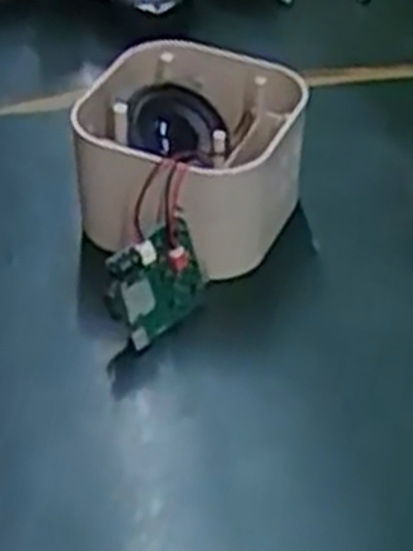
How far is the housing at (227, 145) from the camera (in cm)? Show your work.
Opposite edges: (206, 44), (206, 281)
Actual span ≈ 10.3 cm
Span in the image = 281 − 44 = 237 px
Focal length ≈ 1150 px
Depth = focal length × actual span / span in the image = 1150 × 10.3 / 237 = 50.0 cm
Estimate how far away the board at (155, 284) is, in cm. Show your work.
Opposite edges: (111, 313), (197, 260)
Actual span ≈ 4.1 cm
Span in the image = √((197 − 111)² + (313 − 260)²) = 101 px
Depth = focal length × actual span / span in the image = 1150 × 4.1 / 101 = 46.7 cm
